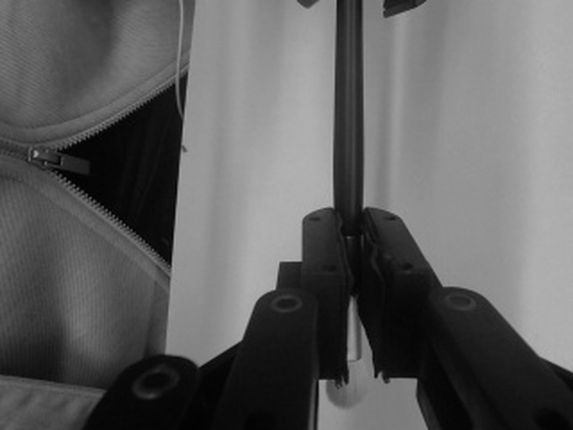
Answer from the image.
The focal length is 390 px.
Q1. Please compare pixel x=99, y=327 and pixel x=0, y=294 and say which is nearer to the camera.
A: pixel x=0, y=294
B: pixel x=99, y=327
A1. A

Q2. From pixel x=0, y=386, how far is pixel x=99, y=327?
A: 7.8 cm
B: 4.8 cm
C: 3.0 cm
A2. B

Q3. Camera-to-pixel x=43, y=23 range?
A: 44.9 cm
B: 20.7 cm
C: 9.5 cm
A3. B

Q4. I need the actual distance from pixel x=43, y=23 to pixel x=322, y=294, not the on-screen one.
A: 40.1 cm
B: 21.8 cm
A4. B

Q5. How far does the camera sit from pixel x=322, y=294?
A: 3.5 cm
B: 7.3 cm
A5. B

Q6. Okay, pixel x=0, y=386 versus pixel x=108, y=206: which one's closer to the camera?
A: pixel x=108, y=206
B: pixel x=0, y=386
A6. B

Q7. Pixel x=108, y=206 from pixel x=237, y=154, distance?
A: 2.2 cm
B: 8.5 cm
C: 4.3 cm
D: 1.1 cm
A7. B

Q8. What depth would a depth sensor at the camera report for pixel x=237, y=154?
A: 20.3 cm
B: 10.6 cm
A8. A

